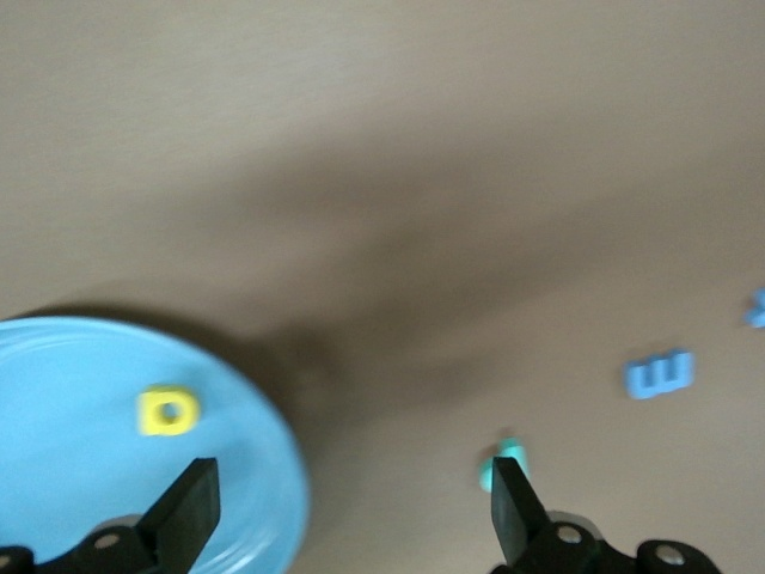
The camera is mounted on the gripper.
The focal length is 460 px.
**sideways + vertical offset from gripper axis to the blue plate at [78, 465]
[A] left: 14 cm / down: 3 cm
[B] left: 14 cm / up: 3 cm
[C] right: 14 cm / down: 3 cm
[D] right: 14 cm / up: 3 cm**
[A] left: 14 cm / down: 3 cm

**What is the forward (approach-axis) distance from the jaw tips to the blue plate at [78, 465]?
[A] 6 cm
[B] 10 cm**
[A] 6 cm

